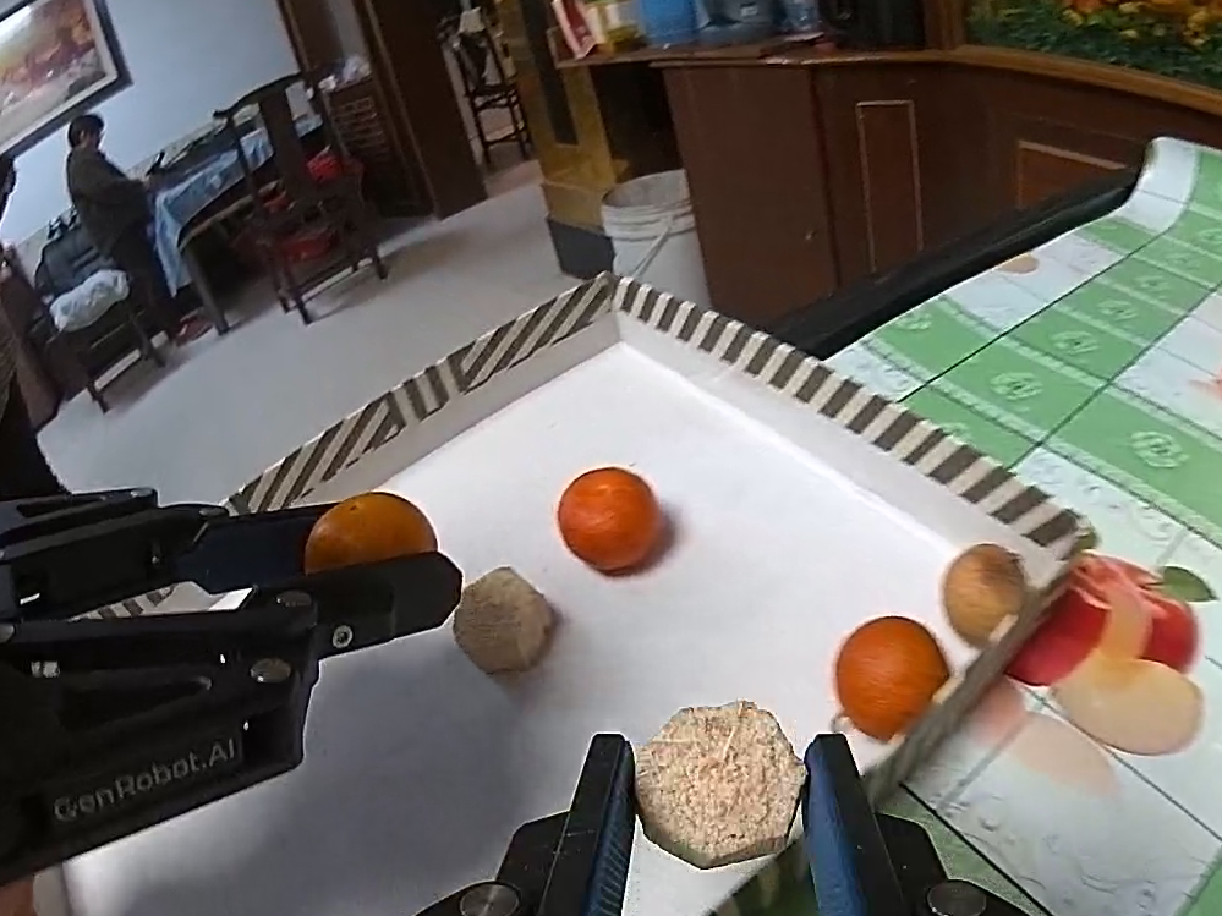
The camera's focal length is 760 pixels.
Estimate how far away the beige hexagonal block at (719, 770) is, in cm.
12.2
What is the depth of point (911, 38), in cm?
104.6
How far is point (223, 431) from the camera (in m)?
2.093
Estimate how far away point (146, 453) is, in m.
2.147
